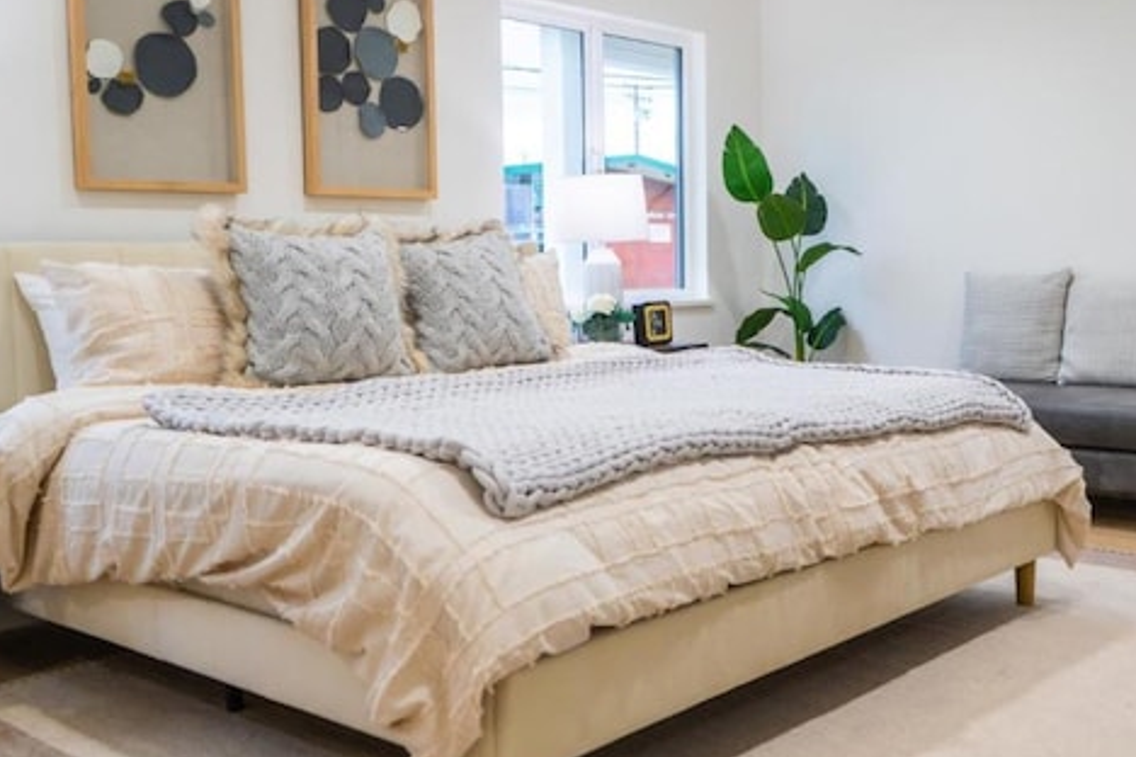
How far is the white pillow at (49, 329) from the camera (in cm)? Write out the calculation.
Edge pixels: (29, 272), (71, 384)
True size ≈ 29.4 cm
Apparent size = √((71 - 29)² + (384 - 272)²) = 120 px
Focal length ≈ 1230 px
Depth = focal length · true size / apparent size = 1230 · 29.4 / 120 = 301.4 cm
